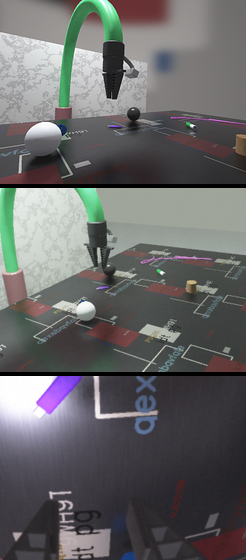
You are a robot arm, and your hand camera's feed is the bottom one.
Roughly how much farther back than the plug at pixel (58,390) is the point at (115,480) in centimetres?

6.1

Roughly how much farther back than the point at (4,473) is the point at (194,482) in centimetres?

5.0

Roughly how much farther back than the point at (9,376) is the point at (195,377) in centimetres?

3.1

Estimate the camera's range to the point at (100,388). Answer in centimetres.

16.7

